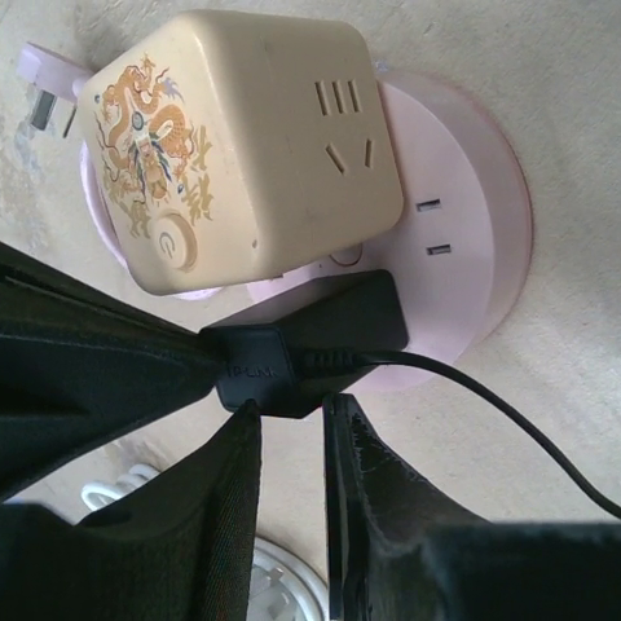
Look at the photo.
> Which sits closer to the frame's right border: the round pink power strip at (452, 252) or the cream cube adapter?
The round pink power strip.
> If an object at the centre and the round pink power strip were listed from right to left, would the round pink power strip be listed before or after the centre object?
Before.
